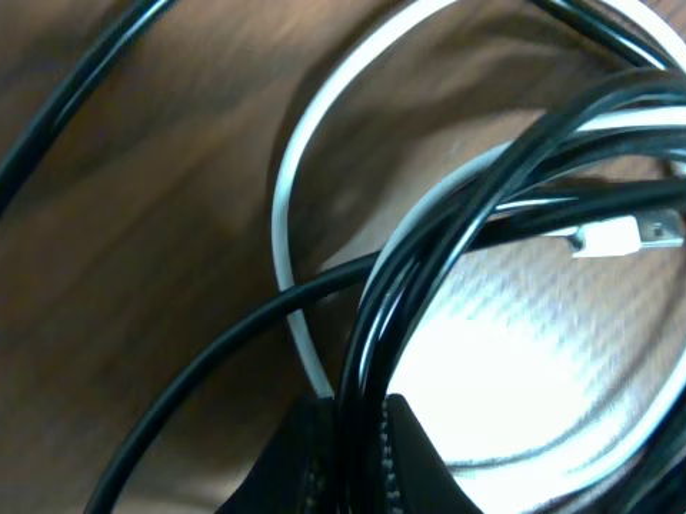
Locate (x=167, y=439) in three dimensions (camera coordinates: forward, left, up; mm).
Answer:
(93, 35, -37)

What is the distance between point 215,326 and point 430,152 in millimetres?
54

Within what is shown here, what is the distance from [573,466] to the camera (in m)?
0.109

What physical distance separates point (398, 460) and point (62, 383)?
6.4 cm

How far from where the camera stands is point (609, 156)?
0.086 m

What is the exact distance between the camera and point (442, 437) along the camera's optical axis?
4.02 inches

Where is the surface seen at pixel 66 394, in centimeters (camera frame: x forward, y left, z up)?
(8.8, 5.2, -2.6)

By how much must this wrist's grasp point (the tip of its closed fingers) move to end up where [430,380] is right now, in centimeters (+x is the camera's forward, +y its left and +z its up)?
(0.4, -1.8, 0.7)

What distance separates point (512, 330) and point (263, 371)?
5.4 centimetres

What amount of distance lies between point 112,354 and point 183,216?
30 millimetres

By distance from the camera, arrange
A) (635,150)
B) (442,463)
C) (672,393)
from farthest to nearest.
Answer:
1. (672,393)
2. (635,150)
3. (442,463)

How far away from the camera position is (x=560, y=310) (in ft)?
0.334

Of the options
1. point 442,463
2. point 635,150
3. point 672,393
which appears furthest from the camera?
point 672,393

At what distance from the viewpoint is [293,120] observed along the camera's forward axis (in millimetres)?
86

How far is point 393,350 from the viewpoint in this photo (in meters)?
0.085

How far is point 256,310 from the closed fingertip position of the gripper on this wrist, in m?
0.030

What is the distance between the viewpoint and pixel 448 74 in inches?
3.53

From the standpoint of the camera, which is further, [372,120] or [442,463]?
[372,120]

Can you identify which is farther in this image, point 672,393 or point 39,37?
point 672,393

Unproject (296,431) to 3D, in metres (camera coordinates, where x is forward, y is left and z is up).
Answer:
(0.075, 0.007, -0.028)

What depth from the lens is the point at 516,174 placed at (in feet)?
0.259

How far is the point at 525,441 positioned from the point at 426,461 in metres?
0.052

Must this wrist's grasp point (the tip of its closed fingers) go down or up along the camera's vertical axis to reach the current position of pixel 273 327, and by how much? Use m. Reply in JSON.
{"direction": "up", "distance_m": 0.020}

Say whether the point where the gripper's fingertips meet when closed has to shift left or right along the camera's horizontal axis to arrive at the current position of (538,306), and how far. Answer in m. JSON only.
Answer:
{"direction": "right", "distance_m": 0.041}

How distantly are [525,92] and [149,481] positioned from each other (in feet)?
0.361

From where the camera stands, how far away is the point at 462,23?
8.8 cm

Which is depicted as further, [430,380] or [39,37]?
[430,380]
